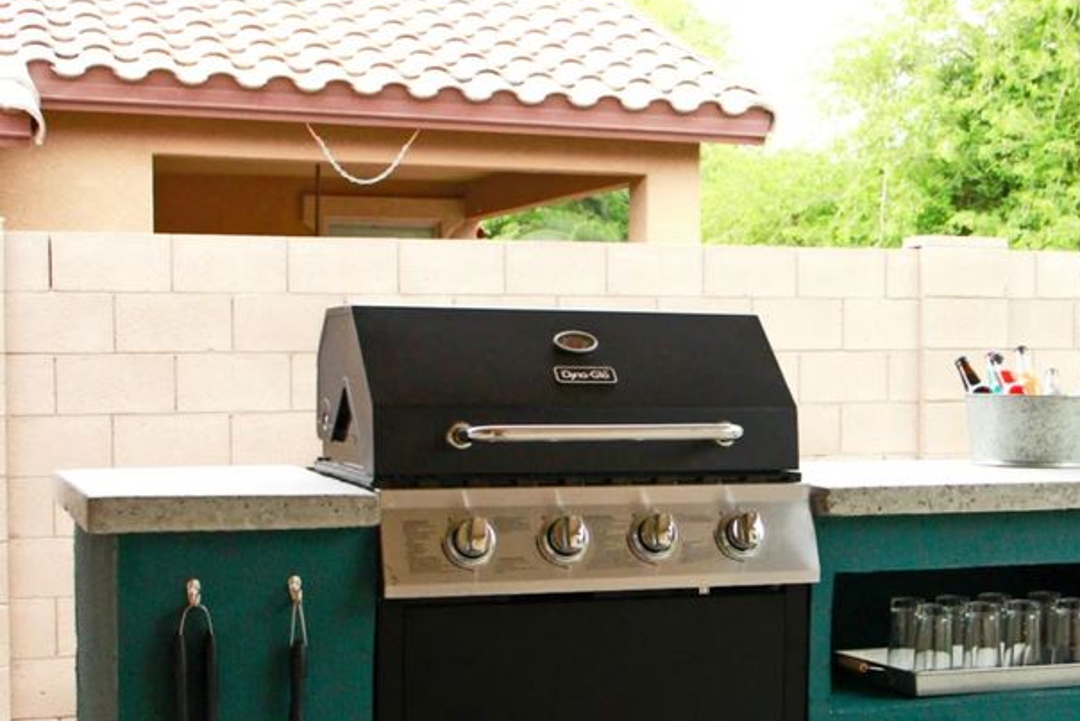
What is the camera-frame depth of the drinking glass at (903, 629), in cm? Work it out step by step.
Edges: (906, 597), (902, 669)
True size parallel to the image plane ≈ 12.7 cm
Size in pixels = √((906 − 902)² + (669 − 597)²) = 72 px
Focal length ≈ 1780 px
Depth = focal length × true size / size in pixels = 1780 × 12.7 / 72 = 314.0 cm
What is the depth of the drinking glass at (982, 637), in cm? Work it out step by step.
Edges: (982, 597), (982, 669)
True size parallel to the image plane ≈ 12.6 cm
Size in pixels = 669 − 597 = 72 px
Depth = focal length × true size / size in pixels = 1780 × 12.6 / 72 = 311.5 cm
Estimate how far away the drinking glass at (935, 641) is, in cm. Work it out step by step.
Edges: (933, 602), (933, 670)
True size parallel to the image plane ≈ 11.8 cm
Size in pixels = 670 − 602 = 68 px
Depth = focal length × true size / size in pixels = 1780 × 11.8 / 68 = 308.9 cm
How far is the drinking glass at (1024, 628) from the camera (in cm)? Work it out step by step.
Edges: (1021, 598), (1022, 666)
True size parallel to the image plane ≈ 12.0 cm
Size in pixels = √((1022 − 1021)² + (666 − 598)²) = 68 px
Depth = focal length × true size / size in pixels = 1780 × 12.0 / 68 = 314.1 cm
